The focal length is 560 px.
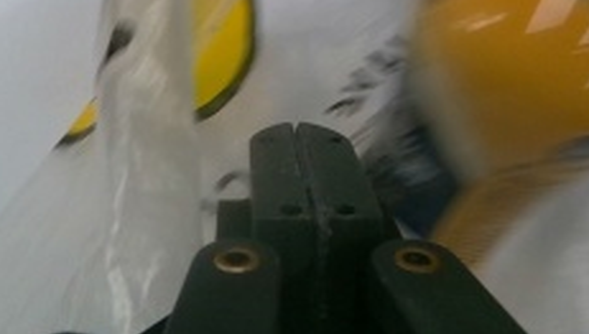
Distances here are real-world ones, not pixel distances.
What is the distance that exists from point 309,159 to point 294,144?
13mm

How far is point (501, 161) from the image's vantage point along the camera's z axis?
131 mm

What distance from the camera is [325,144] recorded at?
109mm

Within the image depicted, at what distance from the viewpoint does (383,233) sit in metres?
0.083

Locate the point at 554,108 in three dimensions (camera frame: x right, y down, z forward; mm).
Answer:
(51, -12, 114)

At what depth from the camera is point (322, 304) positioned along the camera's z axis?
0.081 meters

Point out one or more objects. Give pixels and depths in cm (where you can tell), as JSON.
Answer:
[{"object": "blurred bottle", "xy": [549, 52], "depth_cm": 11.0}, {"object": "bag film", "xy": [141, 82]}, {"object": "yellow label", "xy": [223, 39]}]

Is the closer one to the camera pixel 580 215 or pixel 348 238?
pixel 348 238

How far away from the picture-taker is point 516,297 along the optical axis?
0.793 feet

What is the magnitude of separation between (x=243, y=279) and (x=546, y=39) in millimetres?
78

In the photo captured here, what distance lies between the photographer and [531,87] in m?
0.113

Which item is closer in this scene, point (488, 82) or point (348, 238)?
point (348, 238)

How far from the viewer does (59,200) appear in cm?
22.5

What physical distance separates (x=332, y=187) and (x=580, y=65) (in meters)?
0.057

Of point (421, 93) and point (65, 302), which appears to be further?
point (65, 302)

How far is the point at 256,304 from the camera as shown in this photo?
0.063 m

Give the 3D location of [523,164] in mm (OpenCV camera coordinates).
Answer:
(51, -1, 129)

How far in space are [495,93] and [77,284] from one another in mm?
168
